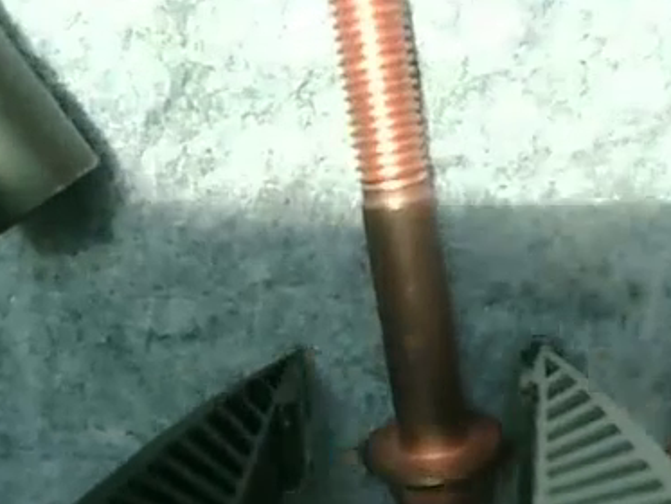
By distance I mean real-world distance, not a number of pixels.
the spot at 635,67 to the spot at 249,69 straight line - 5 centimetres.
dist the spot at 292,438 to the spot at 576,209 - 5 centimetres.
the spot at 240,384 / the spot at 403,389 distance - 2 centimetres.
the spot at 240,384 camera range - 12 centimetres.
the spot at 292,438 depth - 12 centimetres.
